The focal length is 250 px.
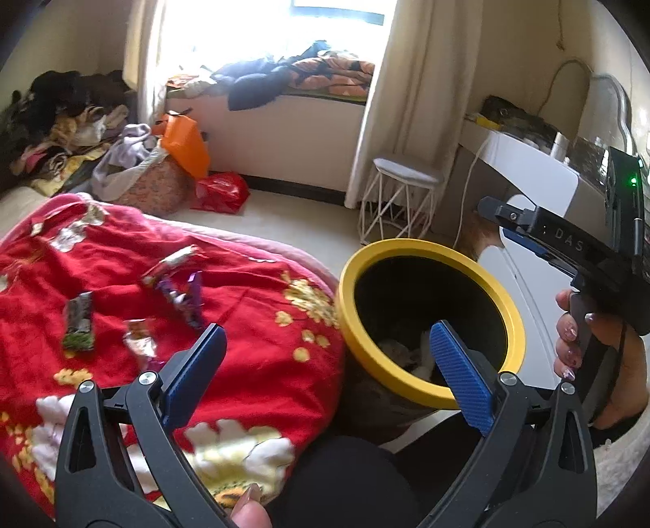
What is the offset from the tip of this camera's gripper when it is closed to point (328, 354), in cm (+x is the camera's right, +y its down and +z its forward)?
(0.4, 7.2, 13.2)

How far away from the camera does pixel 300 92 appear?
1.17 meters

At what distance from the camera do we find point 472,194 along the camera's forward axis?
1.23m

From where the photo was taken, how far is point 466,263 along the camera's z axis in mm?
371

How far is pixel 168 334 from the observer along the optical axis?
217 millimetres

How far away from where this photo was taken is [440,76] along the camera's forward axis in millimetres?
906

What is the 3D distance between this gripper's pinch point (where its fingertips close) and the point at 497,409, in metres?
0.10

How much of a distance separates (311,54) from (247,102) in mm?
478

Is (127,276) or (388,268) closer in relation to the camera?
(127,276)

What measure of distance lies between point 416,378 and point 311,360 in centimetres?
10.5

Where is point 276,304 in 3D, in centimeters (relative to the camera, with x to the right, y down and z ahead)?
(-5.5, 5.2, 27.8)

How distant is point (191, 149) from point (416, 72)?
1298mm

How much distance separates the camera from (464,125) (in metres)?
1.03

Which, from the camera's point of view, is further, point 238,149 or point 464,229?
point 238,149

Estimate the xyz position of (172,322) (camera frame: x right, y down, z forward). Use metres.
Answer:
(-0.165, 0.069, 0.227)

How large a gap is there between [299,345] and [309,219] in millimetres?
1217

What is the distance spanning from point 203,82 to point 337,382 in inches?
70.52

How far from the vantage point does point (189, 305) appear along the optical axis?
0.757 ft

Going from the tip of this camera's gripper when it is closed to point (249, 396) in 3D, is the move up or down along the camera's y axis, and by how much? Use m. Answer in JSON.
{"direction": "down", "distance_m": 0.087}

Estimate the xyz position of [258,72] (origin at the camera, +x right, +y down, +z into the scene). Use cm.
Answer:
(-39.0, -108.1, 112.1)

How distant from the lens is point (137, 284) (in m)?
0.22

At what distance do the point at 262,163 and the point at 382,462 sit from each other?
5.293ft

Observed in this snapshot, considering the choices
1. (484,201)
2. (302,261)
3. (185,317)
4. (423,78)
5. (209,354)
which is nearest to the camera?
(209,354)

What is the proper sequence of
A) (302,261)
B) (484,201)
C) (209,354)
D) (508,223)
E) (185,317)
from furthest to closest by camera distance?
(302,261), (185,317), (484,201), (508,223), (209,354)

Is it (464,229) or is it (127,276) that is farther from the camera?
(464,229)

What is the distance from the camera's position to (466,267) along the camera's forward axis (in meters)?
0.37

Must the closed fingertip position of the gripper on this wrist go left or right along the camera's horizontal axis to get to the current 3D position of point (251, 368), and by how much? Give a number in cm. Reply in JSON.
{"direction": "left", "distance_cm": 6.7}
